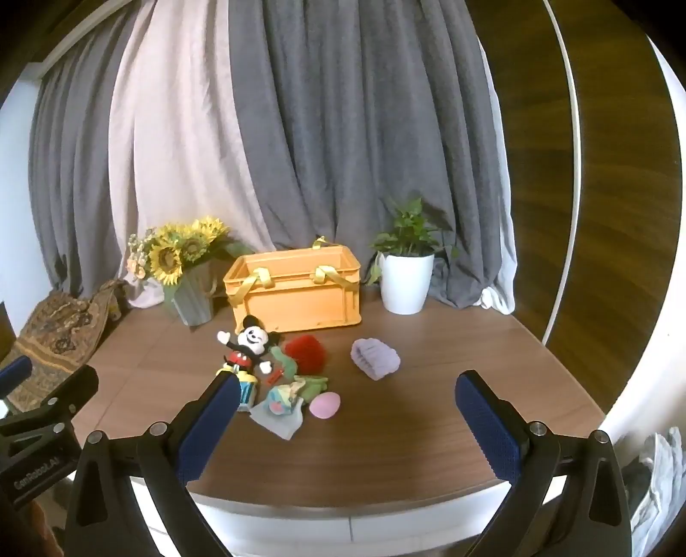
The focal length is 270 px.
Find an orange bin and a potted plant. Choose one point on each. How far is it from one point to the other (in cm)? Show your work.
Orange bin: at (294, 288), depth ≈ 53.5 cm
Potted plant: at (403, 265), depth ≈ 56.8 cm
Offset in the image plane ≈ 23.7 cm
Depth offset = 56.8 − 53.5 = 3.3 cm
Total distance = √(offset in the image plane² + depth offset²) = √(23.7² + 3.3²) = 23.9 cm
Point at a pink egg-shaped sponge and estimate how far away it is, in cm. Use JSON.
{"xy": [325, 405], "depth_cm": 35.7}
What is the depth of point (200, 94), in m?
0.45
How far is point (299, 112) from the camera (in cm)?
52.7
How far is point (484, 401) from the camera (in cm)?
7.7
